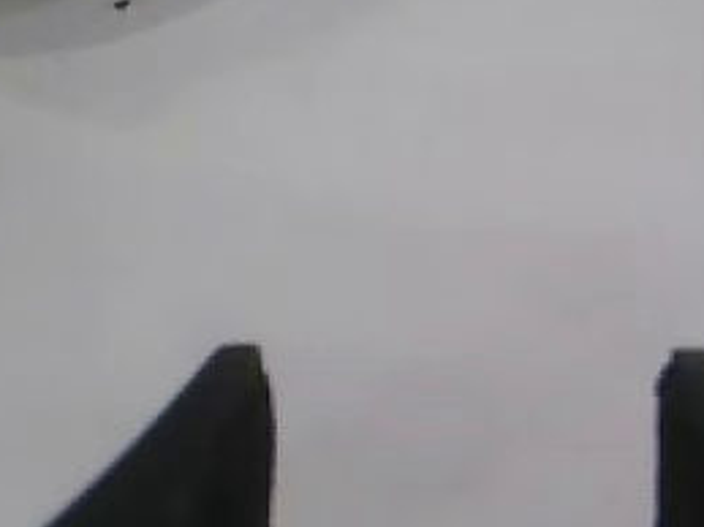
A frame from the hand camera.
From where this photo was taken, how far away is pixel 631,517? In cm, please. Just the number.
33.3

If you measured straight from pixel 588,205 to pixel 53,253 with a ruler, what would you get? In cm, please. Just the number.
14.6

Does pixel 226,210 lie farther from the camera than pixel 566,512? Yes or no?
Yes

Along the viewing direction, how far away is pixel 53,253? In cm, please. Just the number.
38.7

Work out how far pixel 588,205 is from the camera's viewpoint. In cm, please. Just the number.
38.4

